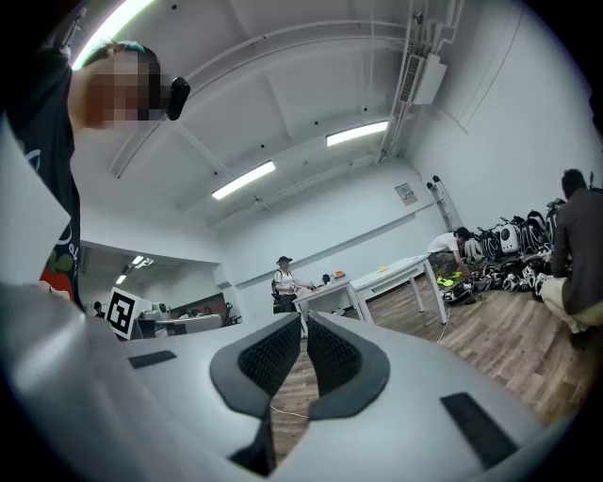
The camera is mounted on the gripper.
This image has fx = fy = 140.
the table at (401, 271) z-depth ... 1.2 metres.
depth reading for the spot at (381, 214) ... 3.1 metres.
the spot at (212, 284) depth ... 3.7 metres.
